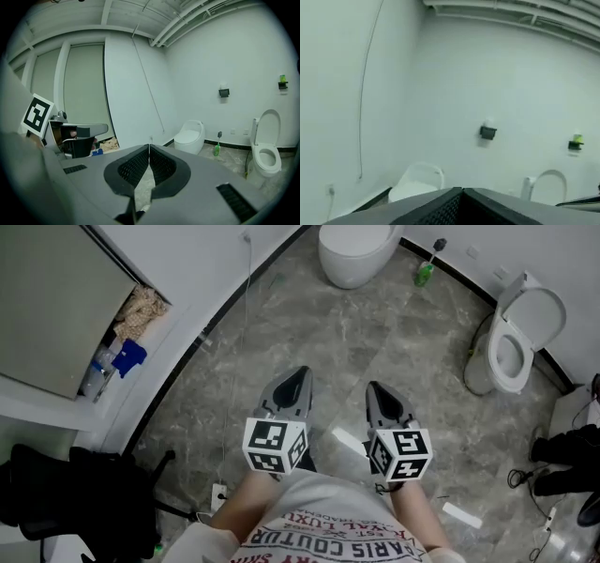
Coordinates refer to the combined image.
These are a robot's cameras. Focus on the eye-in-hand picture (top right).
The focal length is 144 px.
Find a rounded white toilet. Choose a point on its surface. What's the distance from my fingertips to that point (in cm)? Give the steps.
Where the fingertips would meet: pixel (468, 183), depth: about 11.0 cm
Rounded white toilet: pixel (415, 181), depth: about 127.0 cm
Forward = object depth - fingertip depth = 127.0 - 11.0 = 116.0 cm
Right of the fingertips: about -41.4 cm
Down from the fingertips: about 55.6 cm
Distance = sqrt(forward^2 + right^2 + down^2) = sqrt(116.0^2 + (-41.4)^2 + 55.6^2) = 135.1 cm
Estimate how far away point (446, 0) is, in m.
1.432
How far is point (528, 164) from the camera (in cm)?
153.0
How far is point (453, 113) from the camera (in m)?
1.656
